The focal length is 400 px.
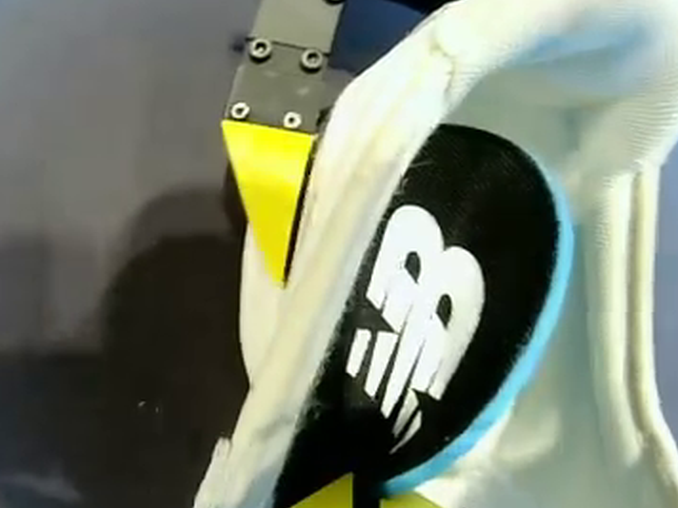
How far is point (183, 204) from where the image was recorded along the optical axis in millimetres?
133

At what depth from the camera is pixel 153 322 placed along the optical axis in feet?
0.404

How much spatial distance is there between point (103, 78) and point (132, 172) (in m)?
0.048

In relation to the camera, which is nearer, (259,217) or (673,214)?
(259,217)

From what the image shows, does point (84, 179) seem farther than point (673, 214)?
No

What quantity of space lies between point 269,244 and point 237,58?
0.102 m

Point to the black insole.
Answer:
[410,333]

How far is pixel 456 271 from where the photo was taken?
0.362ft

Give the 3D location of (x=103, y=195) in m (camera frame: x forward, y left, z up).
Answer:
(0.126, 0.084, 0.024)

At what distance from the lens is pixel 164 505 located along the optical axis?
0.363 feet

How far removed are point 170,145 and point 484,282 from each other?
0.381 feet

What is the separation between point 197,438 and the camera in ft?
0.392

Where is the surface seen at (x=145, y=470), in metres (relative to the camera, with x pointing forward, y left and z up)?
(0.112, 0.068, -0.071)

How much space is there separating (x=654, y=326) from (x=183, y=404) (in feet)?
0.857

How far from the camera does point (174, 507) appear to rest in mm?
112

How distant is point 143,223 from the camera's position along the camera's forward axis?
12.8 centimetres

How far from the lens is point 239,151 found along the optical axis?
0.083 meters

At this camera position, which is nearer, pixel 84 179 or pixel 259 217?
pixel 259 217
